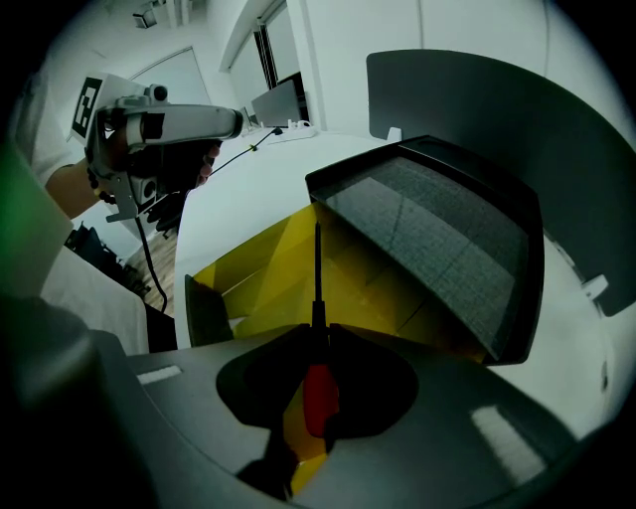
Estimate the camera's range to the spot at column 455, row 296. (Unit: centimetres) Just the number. 6.8
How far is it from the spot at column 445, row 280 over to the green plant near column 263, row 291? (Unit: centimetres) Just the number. Not in this picture
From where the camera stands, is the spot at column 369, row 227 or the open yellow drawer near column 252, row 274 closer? spot at column 369, row 227
